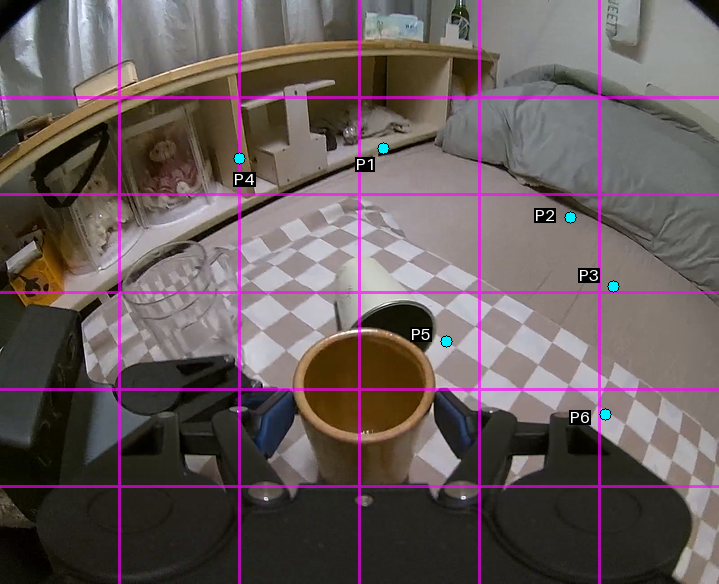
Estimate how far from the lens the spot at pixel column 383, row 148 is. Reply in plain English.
About 802 mm.
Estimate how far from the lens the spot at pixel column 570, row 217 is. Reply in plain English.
It's 691 mm away.
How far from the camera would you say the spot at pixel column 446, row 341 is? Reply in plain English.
Looks like 338 mm.
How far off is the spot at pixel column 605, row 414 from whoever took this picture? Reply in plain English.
266 mm or so.
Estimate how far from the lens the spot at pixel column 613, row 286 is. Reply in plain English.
Maybe 525 mm.
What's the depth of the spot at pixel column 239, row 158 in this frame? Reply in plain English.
Close to 540 mm.
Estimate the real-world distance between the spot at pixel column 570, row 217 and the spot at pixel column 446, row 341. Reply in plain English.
About 607 mm apart.
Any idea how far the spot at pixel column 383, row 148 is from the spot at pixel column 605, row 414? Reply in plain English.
~780 mm
